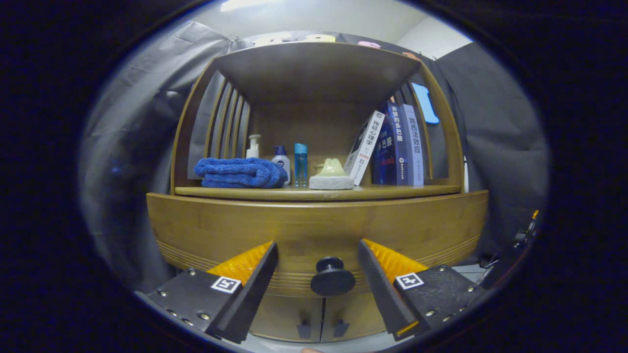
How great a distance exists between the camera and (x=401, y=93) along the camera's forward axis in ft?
1.260

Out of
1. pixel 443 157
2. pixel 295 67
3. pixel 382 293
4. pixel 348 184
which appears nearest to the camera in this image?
pixel 382 293

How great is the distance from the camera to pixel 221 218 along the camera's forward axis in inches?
5.71

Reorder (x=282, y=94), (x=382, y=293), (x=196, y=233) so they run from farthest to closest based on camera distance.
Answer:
1. (x=282, y=94)
2. (x=196, y=233)
3. (x=382, y=293)

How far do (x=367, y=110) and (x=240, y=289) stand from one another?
2.302ft

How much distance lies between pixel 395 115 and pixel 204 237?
0.507 meters

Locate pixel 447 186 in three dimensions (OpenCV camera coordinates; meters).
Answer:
(0.248, 0.008, 0.235)

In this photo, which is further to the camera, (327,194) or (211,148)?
(211,148)

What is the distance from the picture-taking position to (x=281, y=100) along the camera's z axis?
0.537 meters

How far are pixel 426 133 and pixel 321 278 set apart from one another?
16.39 inches

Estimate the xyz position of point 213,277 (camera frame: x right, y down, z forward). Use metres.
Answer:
(-0.063, 0.065, 0.064)

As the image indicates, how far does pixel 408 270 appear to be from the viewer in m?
0.080

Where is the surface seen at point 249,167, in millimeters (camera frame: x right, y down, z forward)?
(-118, -31, 262)

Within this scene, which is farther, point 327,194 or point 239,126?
point 239,126

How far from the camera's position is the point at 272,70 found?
0.333 metres

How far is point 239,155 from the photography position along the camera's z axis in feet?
1.595

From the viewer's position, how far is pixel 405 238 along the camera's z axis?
152mm

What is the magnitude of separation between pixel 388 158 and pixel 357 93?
303mm

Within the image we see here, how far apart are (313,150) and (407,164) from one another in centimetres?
32.9

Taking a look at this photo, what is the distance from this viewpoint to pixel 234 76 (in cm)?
32.6

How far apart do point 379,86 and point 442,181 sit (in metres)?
0.399

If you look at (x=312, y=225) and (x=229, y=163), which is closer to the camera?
(x=312, y=225)

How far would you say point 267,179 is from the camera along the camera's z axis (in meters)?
0.268
